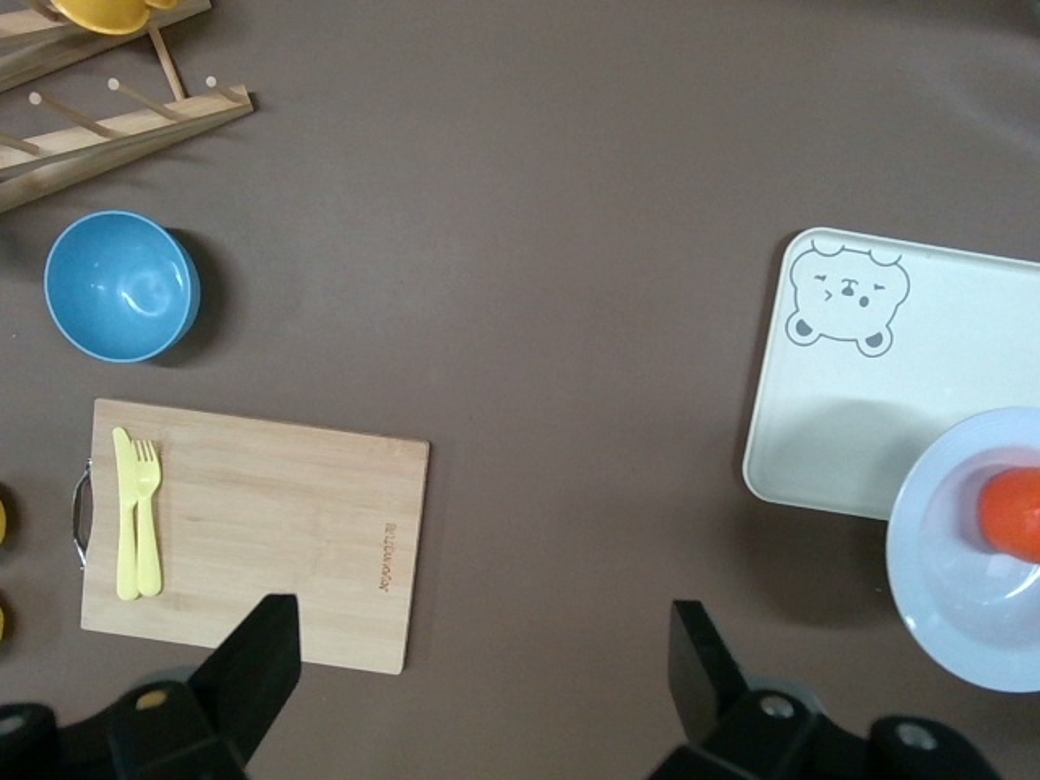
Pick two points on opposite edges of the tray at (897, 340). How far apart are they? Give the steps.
Real span ≈ 26.4 cm
Edges: (877, 517), (922, 246)
Span in pixels = √((922 - 877)² + (517 - 246)²) = 275 px
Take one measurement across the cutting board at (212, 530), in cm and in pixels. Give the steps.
Real span ≈ 32.6 cm
Edges: (93, 515), (415, 558)
Span in pixels = √((415 - 93)² + (558 - 515)²) = 325 px
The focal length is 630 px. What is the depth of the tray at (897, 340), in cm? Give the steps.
Depth = focal length · real span / span in pixels = 630 · 26.4 / 275 = 60.5 cm
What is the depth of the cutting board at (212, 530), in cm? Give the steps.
Depth = focal length · real span / span in pixels = 630 · 32.6 / 325 = 63.2 cm
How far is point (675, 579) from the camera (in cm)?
62.8
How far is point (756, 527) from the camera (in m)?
0.621
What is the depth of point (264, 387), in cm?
61.8
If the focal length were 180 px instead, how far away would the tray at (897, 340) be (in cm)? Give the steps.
Depth = focal length · real span / span in pixels = 180 · 26.4 / 275 = 17.3 cm
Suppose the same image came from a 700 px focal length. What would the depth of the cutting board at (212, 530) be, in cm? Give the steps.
Depth = focal length · real span / span in pixels = 700 · 32.6 / 325 = 70.2 cm
